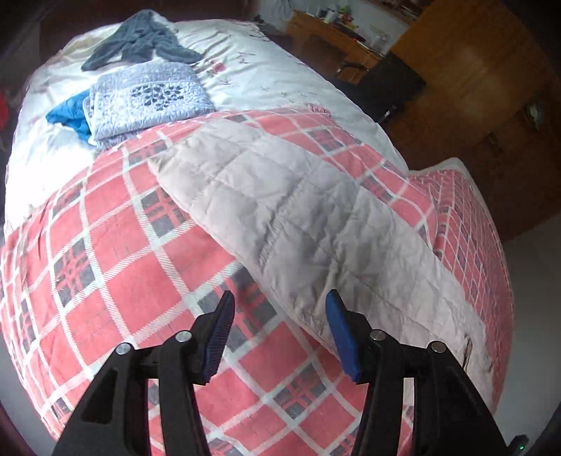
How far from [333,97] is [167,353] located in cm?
129.1

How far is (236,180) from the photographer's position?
0.154 meters

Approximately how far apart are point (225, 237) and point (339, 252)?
0.089 m

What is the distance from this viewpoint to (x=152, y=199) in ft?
0.475

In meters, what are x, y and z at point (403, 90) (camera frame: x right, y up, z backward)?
(0.994, 1.213, -1.229)

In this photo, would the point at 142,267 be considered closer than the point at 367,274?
Yes

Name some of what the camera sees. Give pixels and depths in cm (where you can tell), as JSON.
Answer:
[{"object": "blanket", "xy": [116, 281], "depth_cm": 11.1}, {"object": "white floral sheet", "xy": [267, 77], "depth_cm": 85.2}, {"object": "dark grey garment", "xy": [140, 42]}, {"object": "bright blue cloth", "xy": [70, 118]}]

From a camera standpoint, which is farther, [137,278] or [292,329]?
[292,329]

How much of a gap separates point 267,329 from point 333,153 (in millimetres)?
210

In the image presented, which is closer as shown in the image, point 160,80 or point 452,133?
point 160,80

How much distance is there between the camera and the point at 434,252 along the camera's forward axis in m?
0.303

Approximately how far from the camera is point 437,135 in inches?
51.25

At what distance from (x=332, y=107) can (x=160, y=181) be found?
3.495 ft

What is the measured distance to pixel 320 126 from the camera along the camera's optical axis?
27.3cm

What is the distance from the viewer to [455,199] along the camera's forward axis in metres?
0.442

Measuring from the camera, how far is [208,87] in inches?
27.38

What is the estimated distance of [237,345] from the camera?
0.129 m

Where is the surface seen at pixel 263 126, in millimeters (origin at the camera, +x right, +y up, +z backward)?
(-21, 133, -228)
